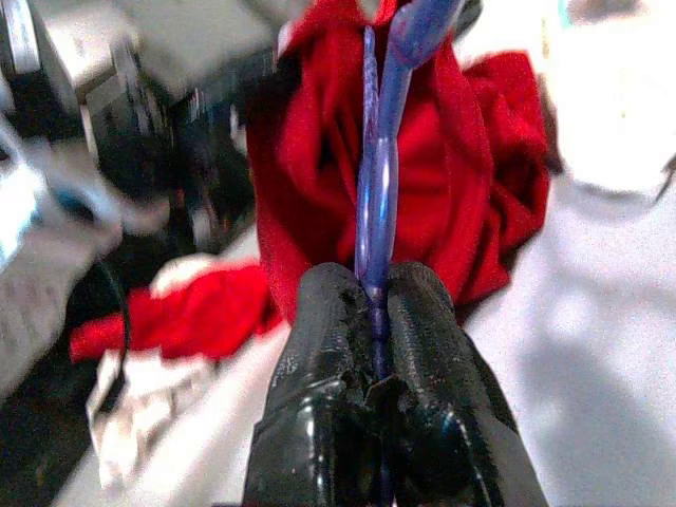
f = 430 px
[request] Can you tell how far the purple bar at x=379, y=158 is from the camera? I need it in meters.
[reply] 0.090 meters
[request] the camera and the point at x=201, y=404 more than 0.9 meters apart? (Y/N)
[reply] N
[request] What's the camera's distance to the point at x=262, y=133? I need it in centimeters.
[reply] 20.7 centimeters
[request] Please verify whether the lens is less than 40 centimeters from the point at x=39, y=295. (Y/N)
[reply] Y
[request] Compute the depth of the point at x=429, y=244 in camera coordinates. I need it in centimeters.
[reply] 22.2 centimeters
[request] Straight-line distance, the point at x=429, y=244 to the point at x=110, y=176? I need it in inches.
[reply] 6.2 inches
